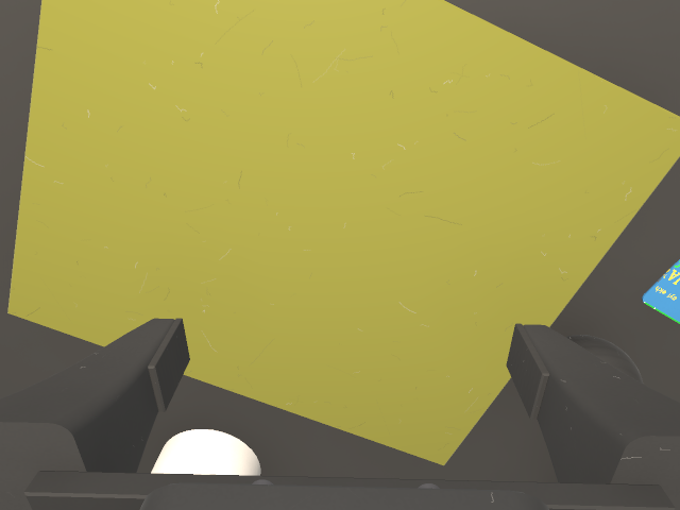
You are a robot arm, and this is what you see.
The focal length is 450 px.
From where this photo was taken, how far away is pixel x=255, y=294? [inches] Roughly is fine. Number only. 7
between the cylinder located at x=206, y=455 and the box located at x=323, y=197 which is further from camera cylinder
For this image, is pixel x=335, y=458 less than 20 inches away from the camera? yep
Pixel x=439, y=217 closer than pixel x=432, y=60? nope
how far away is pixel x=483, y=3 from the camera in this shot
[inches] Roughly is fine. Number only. 6
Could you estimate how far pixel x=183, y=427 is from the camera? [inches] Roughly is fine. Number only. 10
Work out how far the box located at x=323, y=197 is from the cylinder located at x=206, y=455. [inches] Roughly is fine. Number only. 6
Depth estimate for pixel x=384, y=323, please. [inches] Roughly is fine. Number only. 7
